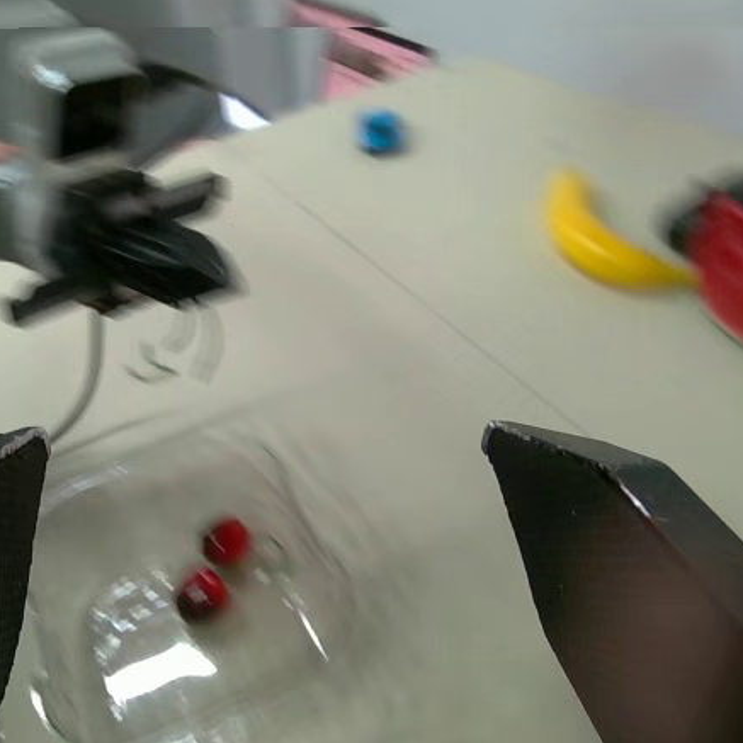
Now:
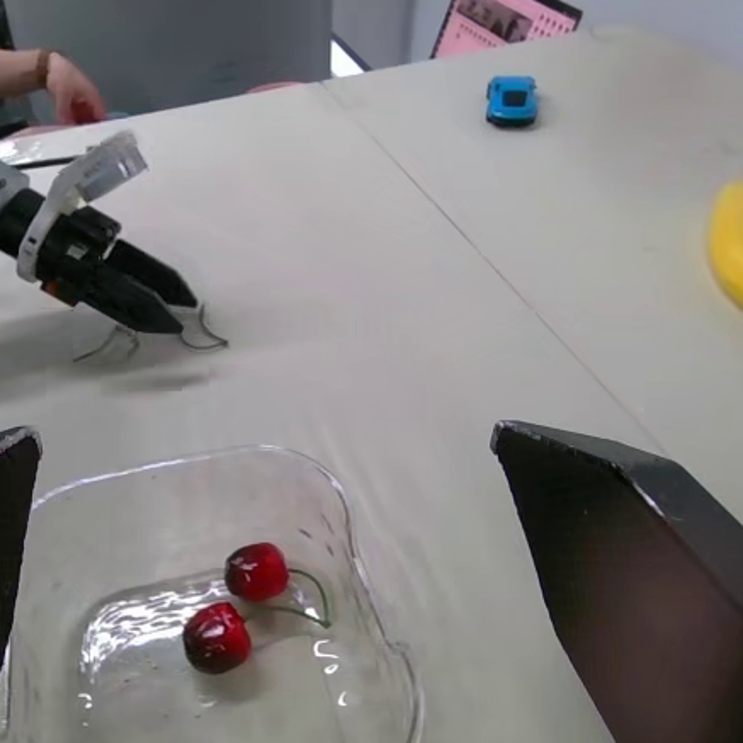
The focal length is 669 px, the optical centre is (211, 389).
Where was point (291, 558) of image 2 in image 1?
[251, 526]
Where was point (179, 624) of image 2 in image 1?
[169, 592]
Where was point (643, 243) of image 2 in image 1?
[499, 234]
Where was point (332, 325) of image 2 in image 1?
[258, 339]
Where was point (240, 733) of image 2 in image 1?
[231, 662]
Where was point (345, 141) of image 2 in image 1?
[249, 187]
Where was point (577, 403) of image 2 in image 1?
[460, 367]
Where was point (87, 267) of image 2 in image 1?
moved
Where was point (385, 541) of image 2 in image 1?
[323, 498]
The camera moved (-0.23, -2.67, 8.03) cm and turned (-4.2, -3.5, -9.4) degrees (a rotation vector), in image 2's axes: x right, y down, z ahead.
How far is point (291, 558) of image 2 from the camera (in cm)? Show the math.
Same point in image 1: (251, 526)
Lens distortion: small
Without the rotation = (251, 526) rotated by (4.2, 3.5, 9.4) degrees = (272, 484)
Disparity in y = 484 - 558 = -74 px
Pixels from centre = 484 - 389 = 95 px
Depth = (focal length · move down - pixels from centre · move ahead) / disparity = (669 · (-2.67) - 95 · 8.03) / (-74) = (-1786.23 - 762.85) / (-74) = -2549.08 / (-74) = 34.4 cm
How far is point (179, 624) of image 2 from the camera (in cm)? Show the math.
Same point in image 1: (169, 592)
Lens distortion: small
Without the rotation = (169, 592) rotated by (4.2, 3.5, 9.4) degrees = (182, 533)
Disparity in y = 533 - 624 = -91 px
Pixels from centre = 533 - 389 = 144 px
Depth = (focal length · move down - pixels from centre · move ahead) / disparity = (669 · (-2.67) - 144 · 8.03) / (-91) = (-1786.23 - 1156.32) / (-91) = -2942.55 / (-91) = 32.3 cm
